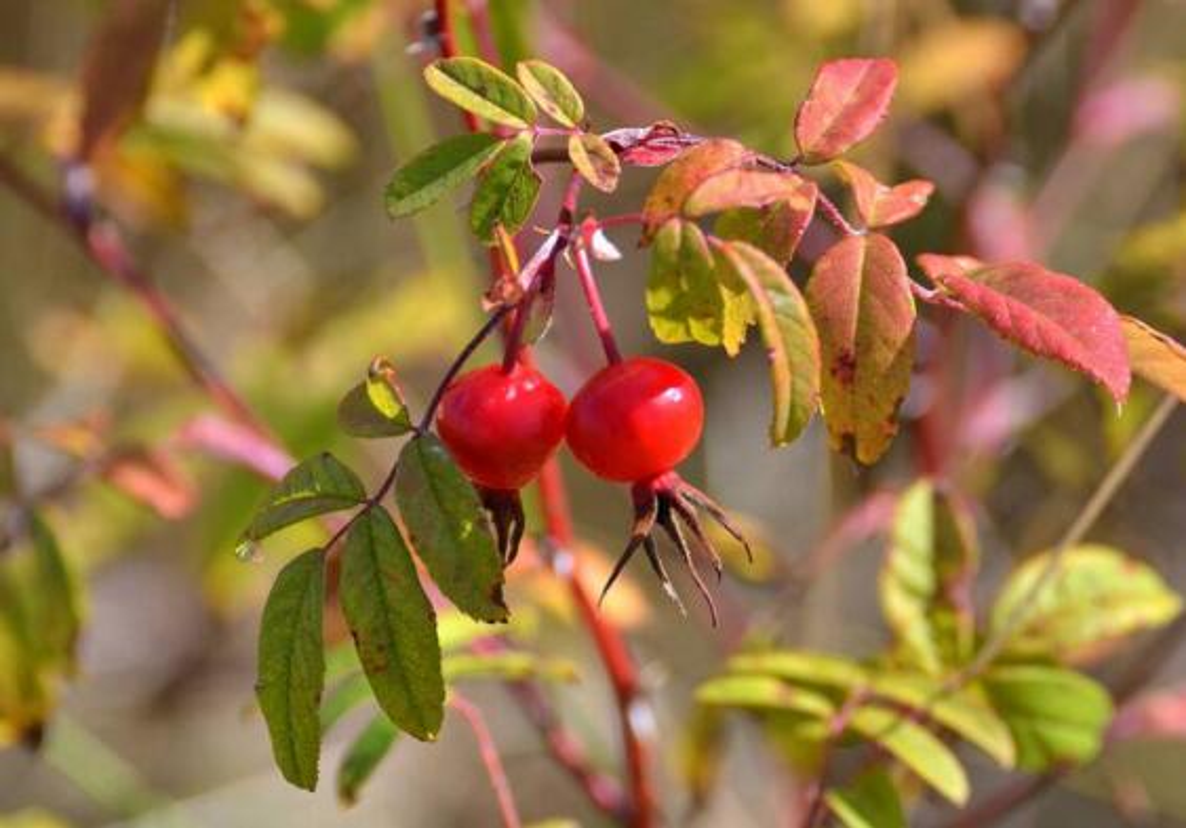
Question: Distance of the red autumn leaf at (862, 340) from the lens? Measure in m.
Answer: 0.228m

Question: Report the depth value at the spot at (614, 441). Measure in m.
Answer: 0.232m

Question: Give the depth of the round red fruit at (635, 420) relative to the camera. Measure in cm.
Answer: 23.1cm

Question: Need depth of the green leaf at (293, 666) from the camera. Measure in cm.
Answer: 23.3cm

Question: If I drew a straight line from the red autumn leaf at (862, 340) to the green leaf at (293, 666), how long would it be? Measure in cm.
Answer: 5.9cm

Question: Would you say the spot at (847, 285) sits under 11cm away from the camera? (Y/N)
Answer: N

